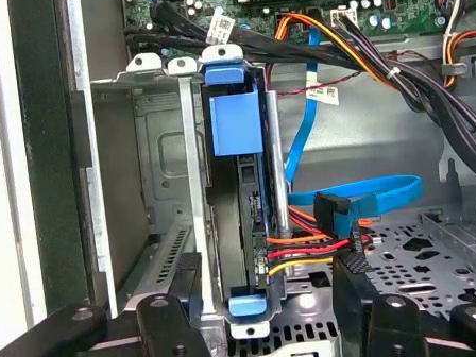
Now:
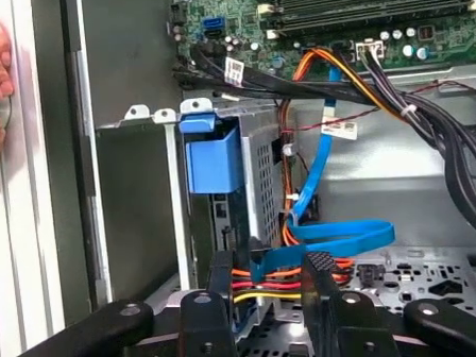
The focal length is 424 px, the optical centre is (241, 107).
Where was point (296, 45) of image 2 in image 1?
[266, 10]
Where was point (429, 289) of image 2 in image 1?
[403, 247]
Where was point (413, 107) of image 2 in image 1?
[398, 70]
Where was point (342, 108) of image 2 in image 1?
[322, 74]
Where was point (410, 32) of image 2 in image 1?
[377, 2]
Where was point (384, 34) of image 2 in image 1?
[353, 3]
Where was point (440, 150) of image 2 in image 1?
[427, 111]
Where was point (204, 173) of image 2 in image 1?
[231, 132]
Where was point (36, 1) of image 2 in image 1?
out of view
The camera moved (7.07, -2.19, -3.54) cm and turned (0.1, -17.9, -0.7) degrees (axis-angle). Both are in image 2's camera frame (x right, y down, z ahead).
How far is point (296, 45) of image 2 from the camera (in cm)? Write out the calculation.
Match in image 1: (266, 10)
Lens distortion: small
Without the rotation = (266, 10) rotated by (-0.1, 17.9, 0.7) degrees = (407, 5)
Shift in x = 407 - 296 = 111 px
Pixels from centre = 407 - 241 = 166 px
Depth = (focal length * move right - pixels from centre * move ahead) / shift = (424 * 7.07 - 166 * (-3.54)) / 111 = (2997.68 - (-587.64)) / 111 = 3585.32 / 111 = 32.3 cm
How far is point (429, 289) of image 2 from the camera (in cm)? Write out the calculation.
Match in image 1: (403, 247)
Lens distortion: small
Without the rotation = (403, 247) rotated by (-0.1, 17.9, 0.7) degrees = (580, 279)
Shift in x = 580 - 429 = 151 px
Pixels from centre = 580 - 241 = 339 px
Depth = (focal length * move right - pixels from centre * move ahead) / shift = (424 * 7.07 - 339 * (-3.54)) / 151 = (2997.68 - (-1200.06)) / 151 = 4197.74 / 151 = 27.8 cm
